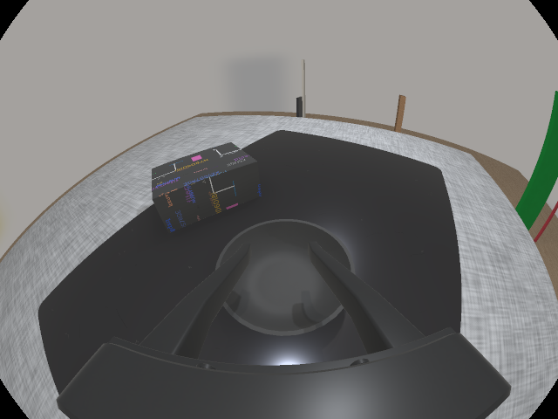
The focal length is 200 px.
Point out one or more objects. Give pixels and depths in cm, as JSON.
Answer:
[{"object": "bowl", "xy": [283, 278], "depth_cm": 16.3}, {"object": "box", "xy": [204, 184], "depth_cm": 21.0}]

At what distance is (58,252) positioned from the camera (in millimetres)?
182

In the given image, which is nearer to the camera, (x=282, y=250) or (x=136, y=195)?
(x=282, y=250)

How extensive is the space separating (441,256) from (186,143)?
1.849 ft

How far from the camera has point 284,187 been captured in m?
0.278

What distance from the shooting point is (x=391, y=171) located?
30.8 cm

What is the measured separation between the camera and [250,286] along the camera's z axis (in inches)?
6.17

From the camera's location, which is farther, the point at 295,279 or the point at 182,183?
the point at 182,183

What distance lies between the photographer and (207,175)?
210mm

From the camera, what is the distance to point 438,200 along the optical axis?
0.241m

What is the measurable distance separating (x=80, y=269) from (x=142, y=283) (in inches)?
4.73

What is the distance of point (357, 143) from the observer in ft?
1.352

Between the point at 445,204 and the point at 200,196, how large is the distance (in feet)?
1.103

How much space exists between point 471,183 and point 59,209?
921mm

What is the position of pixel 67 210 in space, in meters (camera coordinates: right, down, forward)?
(-0.465, 0.003, 0.272)

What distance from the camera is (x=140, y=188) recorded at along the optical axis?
0.309 meters

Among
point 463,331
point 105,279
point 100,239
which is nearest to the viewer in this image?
point 463,331

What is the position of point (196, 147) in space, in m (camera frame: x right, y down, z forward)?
(-0.194, -0.144, 0.435)
